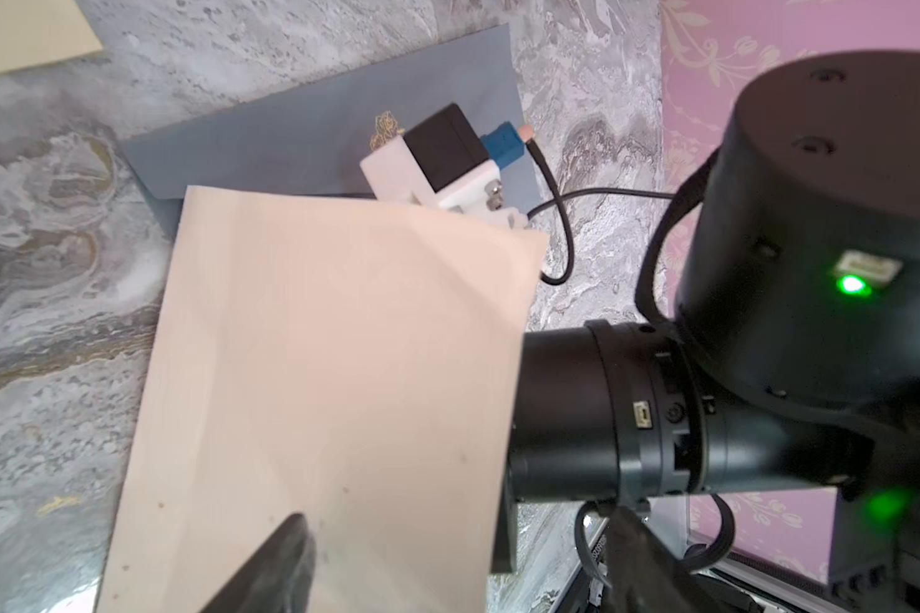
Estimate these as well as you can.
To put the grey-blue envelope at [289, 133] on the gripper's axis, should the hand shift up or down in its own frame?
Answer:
up
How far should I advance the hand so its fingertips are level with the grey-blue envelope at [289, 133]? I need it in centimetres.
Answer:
12.0 cm
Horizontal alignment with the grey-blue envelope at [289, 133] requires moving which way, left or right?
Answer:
left
